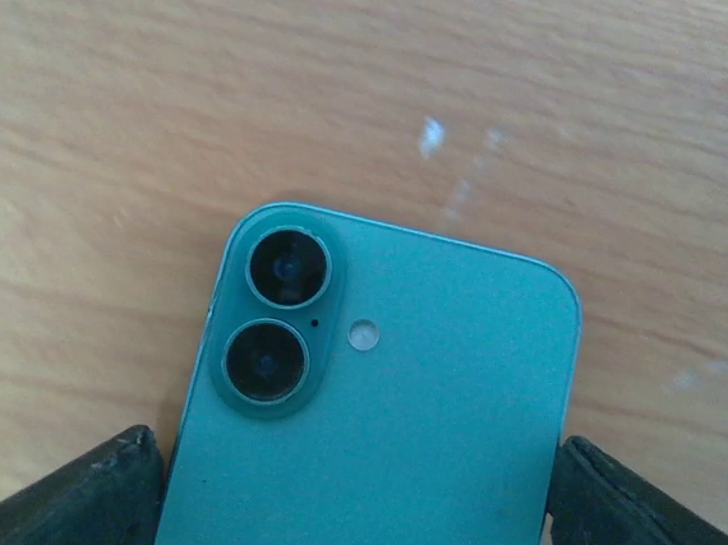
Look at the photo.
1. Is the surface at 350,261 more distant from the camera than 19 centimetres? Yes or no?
No
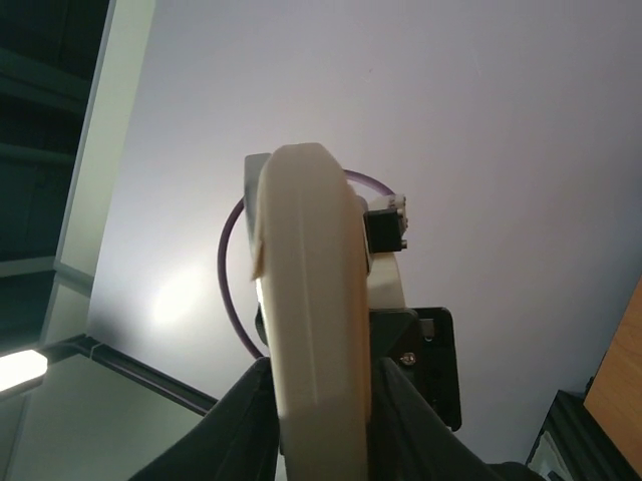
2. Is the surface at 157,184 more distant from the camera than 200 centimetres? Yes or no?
No
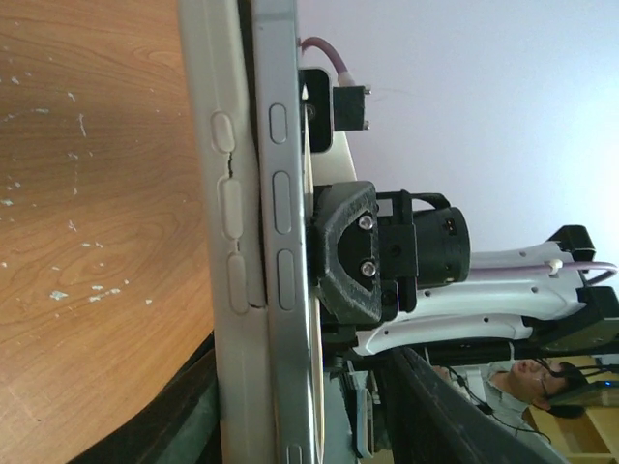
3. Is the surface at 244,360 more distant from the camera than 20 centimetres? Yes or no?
No
